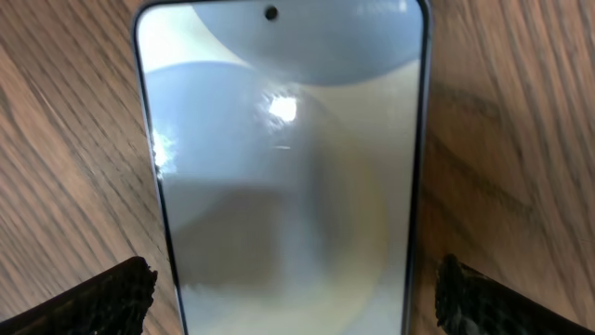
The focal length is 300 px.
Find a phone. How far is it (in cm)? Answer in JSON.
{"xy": [284, 80], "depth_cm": 7.7}
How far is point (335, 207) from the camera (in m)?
0.086
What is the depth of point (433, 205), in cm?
9.4
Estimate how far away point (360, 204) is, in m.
0.085
